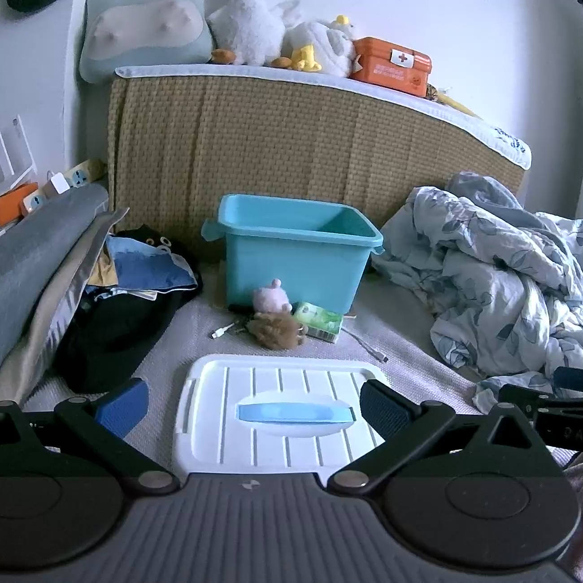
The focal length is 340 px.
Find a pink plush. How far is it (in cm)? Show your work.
Location: (271, 296)
Endpoints: (253, 296), (287, 295)
Size in the image = √((287 − 253)² + (296 − 295)²) = 34 px
Physical size ≈ 5.0 cm
Depth = focal length × physical size / size in the image = 340 × 5.0 / 34 = 50.0 cm
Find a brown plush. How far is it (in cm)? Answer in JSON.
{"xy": [276, 332], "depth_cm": 46.5}
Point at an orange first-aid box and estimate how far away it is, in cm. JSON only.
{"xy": [391, 65], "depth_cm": 60.0}
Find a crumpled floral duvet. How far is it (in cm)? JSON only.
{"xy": [519, 278], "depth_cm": 42.3}
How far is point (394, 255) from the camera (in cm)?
63.6
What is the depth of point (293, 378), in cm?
41.0
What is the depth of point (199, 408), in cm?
35.2
